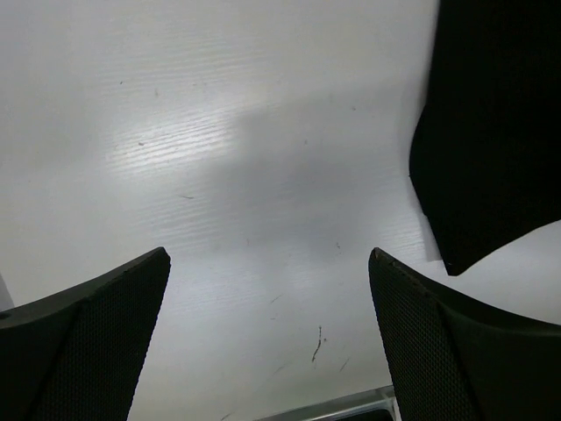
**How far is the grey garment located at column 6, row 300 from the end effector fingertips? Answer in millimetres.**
296

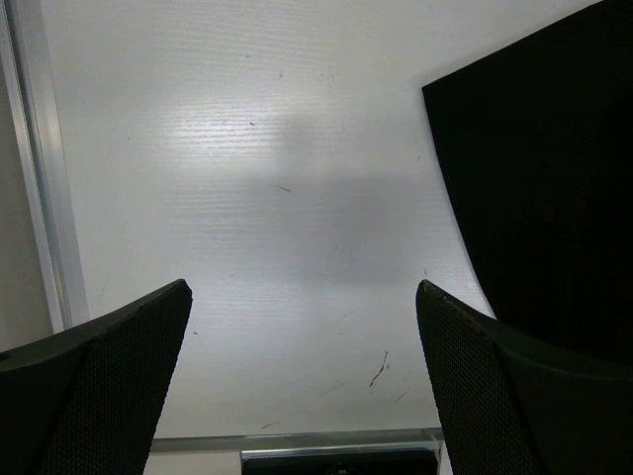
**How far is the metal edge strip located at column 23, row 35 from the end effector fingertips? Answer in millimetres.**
303

